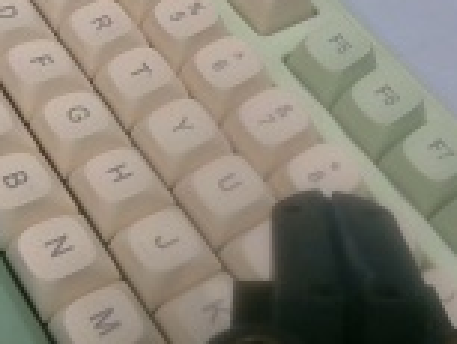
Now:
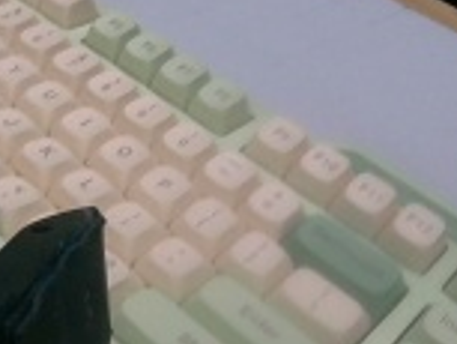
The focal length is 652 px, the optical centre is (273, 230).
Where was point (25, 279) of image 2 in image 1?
on the gripper
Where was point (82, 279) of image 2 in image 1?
on the gripper
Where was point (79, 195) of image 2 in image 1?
out of view
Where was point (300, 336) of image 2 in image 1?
out of view
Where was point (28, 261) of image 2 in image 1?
on the gripper
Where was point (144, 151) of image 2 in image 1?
hidden
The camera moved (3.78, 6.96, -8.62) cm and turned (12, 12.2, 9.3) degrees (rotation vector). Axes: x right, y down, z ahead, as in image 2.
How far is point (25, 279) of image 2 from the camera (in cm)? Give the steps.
Match in image 1: it moves with the camera, so can't triangulate
Estimated depth ≈ 7.5 cm
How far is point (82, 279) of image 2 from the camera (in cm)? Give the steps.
Match in image 1: it moves with the camera, so can't triangulate
Estimated depth ≈ 8.7 cm
